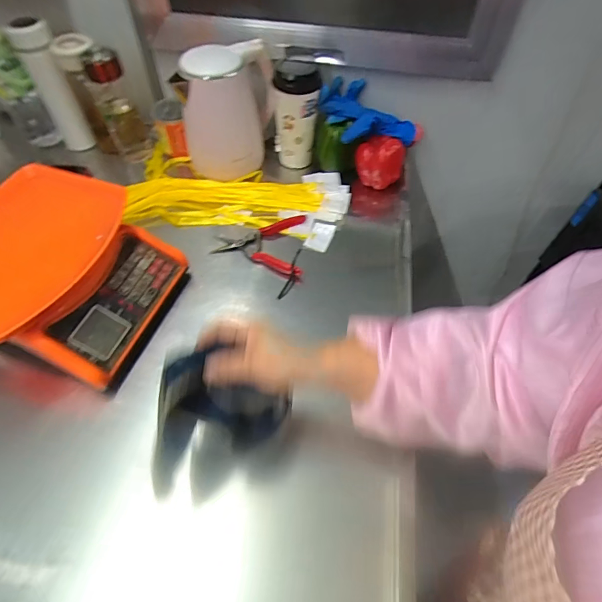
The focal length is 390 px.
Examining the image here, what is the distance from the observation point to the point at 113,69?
668mm

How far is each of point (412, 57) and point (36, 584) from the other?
0.894 meters

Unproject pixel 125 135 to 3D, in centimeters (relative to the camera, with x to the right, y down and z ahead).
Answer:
(-37.0, -34.9, 81.4)

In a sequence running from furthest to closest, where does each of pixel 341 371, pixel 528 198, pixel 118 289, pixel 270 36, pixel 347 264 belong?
1. pixel 347 264
2. pixel 528 198
3. pixel 270 36
4. pixel 118 289
5. pixel 341 371

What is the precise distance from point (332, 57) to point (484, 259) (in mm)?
650

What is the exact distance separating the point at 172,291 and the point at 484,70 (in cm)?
63.7

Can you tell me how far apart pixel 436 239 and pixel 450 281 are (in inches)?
6.78

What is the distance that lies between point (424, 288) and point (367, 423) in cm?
83.1

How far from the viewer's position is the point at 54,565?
421 mm

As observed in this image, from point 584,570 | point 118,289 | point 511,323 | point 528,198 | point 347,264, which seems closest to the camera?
point 584,570

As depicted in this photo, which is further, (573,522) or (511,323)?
(511,323)

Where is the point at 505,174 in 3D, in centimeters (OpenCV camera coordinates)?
(42.8, -26.5, 80.9)

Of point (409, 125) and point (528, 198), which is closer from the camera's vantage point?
point (409, 125)

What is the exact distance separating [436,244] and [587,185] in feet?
1.098

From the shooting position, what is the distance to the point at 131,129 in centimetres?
81.5

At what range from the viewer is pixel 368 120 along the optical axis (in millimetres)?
691

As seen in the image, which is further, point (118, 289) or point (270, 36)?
point (270, 36)

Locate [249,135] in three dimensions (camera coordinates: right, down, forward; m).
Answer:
(-0.094, -0.302, 0.704)

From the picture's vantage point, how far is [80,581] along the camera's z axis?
1.396 ft

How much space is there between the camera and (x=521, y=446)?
1.143 ft

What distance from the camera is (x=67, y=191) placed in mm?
581

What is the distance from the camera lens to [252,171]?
2.466 feet

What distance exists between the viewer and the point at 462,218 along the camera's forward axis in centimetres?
93.6
